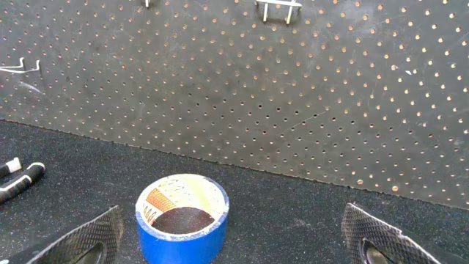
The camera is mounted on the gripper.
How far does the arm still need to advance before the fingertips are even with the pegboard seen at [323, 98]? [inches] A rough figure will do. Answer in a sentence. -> Ignoring sideways offset, the pegboard is ahead of the fingertips along the approach axis by 9 in.
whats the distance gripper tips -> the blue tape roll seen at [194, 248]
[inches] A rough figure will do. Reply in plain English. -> Distance from the fingertips to the blue tape roll: 5 in.
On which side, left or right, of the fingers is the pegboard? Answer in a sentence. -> With respect to the fingers, the pegboard is located on the right.
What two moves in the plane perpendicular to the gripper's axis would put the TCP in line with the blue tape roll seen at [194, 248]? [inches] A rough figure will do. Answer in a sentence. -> The sideways and vertical offset from the gripper's axis to the blue tape roll seen at [194, 248] is 1 in to the left and 4 in down.
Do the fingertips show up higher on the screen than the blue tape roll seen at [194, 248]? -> Yes.
